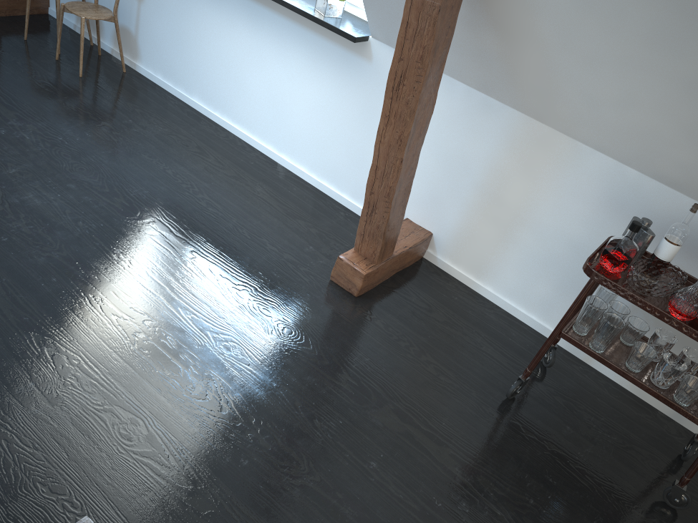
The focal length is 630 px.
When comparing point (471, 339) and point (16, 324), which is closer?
point (16, 324)

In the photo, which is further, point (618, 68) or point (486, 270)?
point (486, 270)

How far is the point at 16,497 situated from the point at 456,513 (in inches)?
55.8

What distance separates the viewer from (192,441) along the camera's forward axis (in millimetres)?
2191

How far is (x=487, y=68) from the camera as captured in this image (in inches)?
110

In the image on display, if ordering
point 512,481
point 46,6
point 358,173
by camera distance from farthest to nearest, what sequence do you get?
point 46,6
point 358,173
point 512,481

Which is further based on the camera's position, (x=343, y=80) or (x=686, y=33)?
(x=343, y=80)

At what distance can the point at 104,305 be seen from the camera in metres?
2.59

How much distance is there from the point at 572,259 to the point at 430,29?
4.34 feet

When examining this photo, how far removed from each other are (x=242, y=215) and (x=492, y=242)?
1.31 meters

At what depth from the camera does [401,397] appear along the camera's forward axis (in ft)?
8.56

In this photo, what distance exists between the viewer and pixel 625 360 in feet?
8.25

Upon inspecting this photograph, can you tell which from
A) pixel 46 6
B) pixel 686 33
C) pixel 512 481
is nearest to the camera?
pixel 686 33

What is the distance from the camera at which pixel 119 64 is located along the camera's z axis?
450 centimetres

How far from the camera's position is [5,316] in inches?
95.3

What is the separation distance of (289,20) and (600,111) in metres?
1.82

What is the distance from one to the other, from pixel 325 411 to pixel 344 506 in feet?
1.32

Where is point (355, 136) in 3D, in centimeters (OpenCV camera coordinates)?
(4, -69, 351)

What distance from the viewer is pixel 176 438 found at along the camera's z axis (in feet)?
7.17

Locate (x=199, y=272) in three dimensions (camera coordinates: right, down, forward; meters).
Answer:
(-0.69, 0.05, 2.91)

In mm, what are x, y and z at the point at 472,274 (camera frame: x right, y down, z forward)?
(650, 68, 3349)

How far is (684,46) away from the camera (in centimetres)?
199

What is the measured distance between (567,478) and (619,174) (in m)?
1.29
